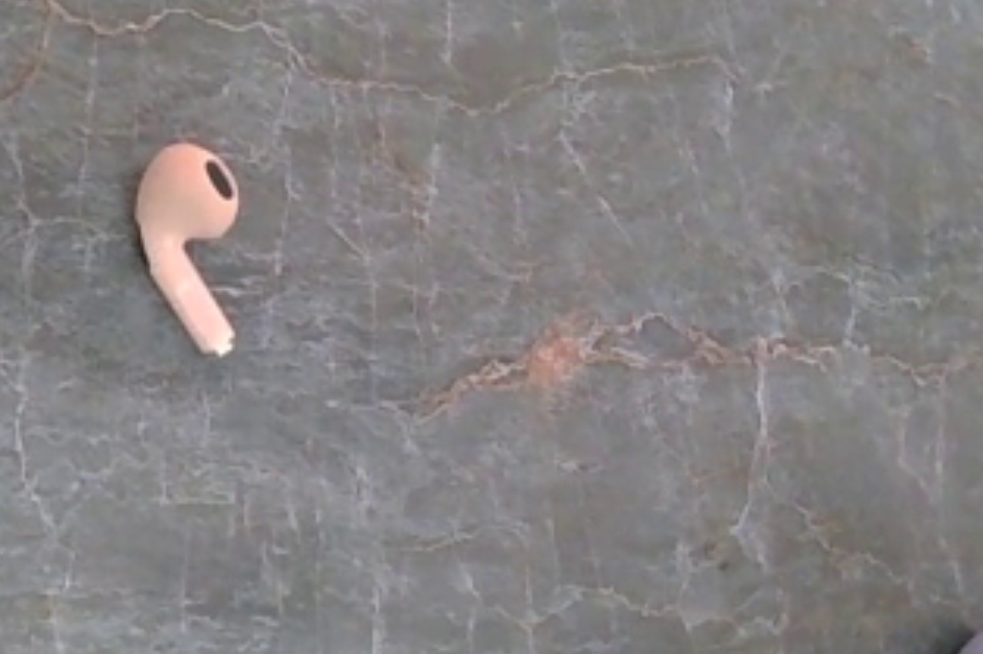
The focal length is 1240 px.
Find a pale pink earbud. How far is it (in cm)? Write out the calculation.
Pixel: (186, 201)
Edges: (183, 323), (187, 144)
Size in the image = √((187 - 183)² + (323 - 144)²) = 179 px
Real size ≈ 2.7 cm
Depth = focal length · real size / size in the image = 1240 · 2.7 / 179 = 18.7 cm
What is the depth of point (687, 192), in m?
0.264
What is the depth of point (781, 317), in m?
0.278
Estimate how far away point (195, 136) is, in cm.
20.0
